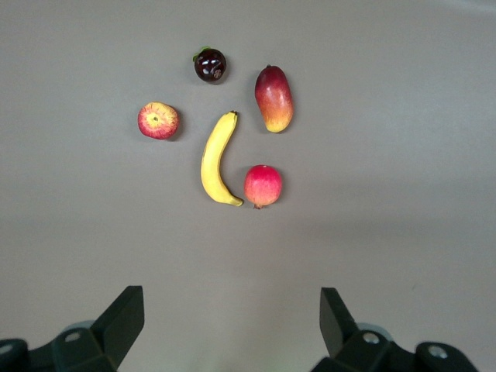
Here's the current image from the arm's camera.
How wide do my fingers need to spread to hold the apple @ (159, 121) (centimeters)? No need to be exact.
8 cm

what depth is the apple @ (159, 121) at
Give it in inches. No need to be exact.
22 in

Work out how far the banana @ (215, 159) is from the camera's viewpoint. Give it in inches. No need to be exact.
23 in

